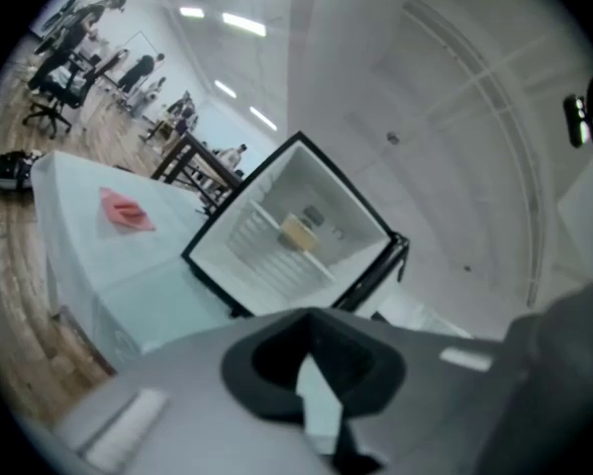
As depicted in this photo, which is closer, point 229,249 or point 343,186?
point 343,186

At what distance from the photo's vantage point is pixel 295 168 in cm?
45.2

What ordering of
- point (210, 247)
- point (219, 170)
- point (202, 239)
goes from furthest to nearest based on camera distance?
point (219, 170), point (210, 247), point (202, 239)

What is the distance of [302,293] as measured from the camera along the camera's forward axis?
0.558 m

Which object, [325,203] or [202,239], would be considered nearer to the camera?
[202,239]

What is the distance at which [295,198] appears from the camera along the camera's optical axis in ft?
1.832

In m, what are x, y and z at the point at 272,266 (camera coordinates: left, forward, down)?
(0.094, 0.583, 0.112)

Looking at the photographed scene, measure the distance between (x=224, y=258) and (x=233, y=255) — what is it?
0.069 m

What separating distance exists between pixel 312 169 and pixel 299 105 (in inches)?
73.18

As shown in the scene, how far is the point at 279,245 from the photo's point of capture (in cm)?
57.5

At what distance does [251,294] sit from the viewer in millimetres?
437

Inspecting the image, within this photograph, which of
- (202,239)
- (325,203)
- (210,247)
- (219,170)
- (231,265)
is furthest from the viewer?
(219,170)

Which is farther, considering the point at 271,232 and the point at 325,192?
the point at 271,232

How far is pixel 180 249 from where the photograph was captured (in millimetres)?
408

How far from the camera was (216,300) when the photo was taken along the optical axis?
0.376 meters

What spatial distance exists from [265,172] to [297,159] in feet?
0.350

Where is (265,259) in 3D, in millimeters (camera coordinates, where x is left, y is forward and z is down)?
(120, 578, 84)

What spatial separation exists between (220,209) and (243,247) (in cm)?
23.8

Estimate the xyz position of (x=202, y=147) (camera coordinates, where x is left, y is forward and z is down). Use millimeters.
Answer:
(706, 937, -663)

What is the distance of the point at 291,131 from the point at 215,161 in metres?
1.716

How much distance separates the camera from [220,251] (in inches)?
19.41

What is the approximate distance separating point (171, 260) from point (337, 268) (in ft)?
1.644

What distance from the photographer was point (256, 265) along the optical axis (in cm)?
57.8
